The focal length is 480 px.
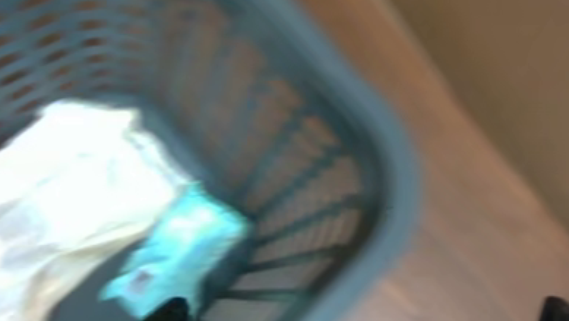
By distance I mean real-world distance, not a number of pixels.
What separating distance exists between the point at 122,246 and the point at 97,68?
163mm

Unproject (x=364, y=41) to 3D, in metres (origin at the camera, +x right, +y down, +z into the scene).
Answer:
(0.112, -0.163, 0.647)

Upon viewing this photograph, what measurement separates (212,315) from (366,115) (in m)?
0.25

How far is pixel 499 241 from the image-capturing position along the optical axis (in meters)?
0.60

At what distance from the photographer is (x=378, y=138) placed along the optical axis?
0.28m

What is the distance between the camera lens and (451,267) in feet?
1.86

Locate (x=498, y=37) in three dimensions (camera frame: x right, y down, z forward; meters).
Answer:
(0.267, -0.154, 0.565)

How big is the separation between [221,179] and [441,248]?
0.930 ft

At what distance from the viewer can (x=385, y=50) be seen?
2.138 ft

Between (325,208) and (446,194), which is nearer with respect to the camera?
(325,208)

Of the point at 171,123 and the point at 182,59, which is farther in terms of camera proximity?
the point at 171,123

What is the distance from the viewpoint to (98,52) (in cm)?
43.1

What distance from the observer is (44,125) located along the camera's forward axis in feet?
1.46

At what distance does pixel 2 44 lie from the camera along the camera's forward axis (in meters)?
0.36

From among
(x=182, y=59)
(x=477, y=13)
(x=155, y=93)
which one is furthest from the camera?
(x=477, y=13)

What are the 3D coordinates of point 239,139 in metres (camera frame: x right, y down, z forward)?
(-0.037, -0.017, 0.412)

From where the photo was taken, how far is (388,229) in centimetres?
26.6

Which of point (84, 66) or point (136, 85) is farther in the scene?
point (136, 85)

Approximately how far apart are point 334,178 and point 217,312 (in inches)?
6.96

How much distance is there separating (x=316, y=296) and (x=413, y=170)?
93 millimetres

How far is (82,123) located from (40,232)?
10.6 cm

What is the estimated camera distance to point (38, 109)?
1.447 ft

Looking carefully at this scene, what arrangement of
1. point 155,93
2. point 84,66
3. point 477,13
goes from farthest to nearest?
point 477,13, point 155,93, point 84,66
